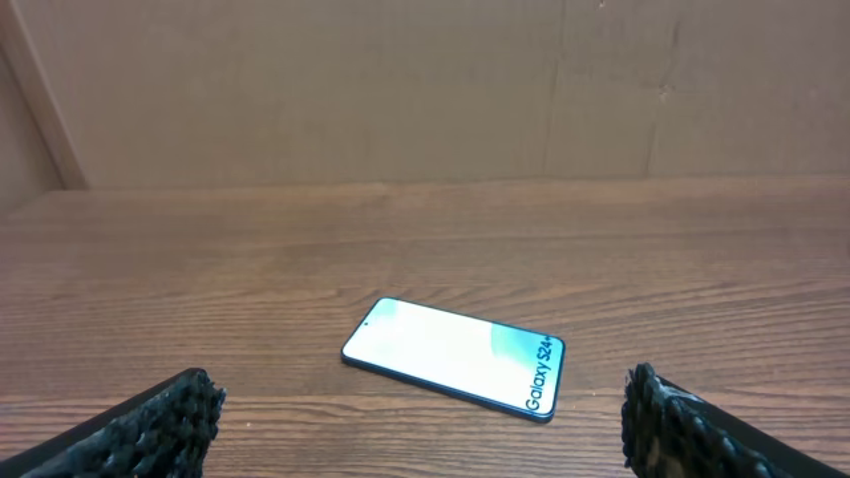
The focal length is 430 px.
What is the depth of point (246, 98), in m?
0.570
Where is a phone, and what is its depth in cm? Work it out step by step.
Position in the image: (482, 360)
Opposite edges: (360, 324), (558, 382)
Span in pixels = √((558 - 360)² + (382 - 324)²) = 206 px
True span ≈ 15.6 cm
Distance from the camera = focal length · true span / span in pixels = 430 · 15.6 / 206 = 32.6 cm
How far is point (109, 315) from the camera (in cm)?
38.2
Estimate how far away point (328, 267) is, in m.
0.437
